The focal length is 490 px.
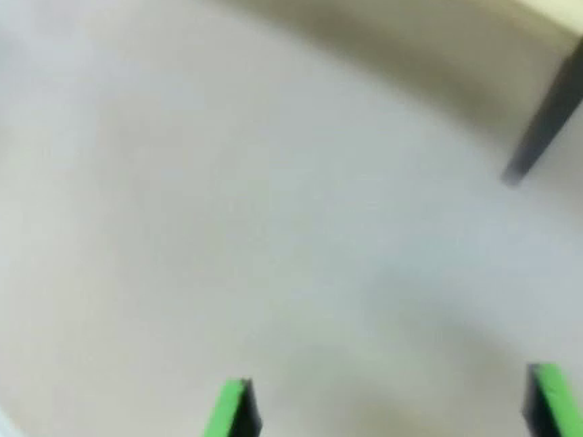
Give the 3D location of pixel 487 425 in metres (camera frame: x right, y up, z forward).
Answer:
(0.110, -0.116, 0.246)

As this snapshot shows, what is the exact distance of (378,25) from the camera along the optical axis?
1.004 ft

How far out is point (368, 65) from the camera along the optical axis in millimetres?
303

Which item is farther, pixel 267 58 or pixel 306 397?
pixel 267 58

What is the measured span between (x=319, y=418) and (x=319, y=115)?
18.7cm

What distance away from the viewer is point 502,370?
0.249m

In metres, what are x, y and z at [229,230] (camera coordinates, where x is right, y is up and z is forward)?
(-0.040, -0.008, 0.313)

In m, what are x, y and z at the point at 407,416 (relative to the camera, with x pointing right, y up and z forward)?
(0.066, -0.113, 0.261)

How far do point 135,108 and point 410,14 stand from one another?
207 mm

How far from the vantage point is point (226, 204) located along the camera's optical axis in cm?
31.7

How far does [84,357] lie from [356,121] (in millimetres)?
256

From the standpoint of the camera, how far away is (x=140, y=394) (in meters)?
0.317

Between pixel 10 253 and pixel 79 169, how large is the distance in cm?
10.0

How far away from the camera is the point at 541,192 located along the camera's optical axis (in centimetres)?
25.8

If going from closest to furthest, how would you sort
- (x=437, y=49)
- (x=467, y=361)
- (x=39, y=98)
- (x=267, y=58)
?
1. (x=467, y=361)
2. (x=437, y=49)
3. (x=267, y=58)
4. (x=39, y=98)

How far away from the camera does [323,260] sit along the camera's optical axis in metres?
0.291

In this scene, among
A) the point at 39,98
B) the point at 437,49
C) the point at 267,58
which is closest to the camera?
the point at 437,49

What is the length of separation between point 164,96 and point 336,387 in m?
0.233

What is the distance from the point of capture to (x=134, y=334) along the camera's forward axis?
32.4cm

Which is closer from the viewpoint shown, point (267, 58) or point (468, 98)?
point (468, 98)

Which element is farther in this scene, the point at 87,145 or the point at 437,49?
the point at 87,145

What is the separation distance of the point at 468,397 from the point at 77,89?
368 mm

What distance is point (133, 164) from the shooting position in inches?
13.59
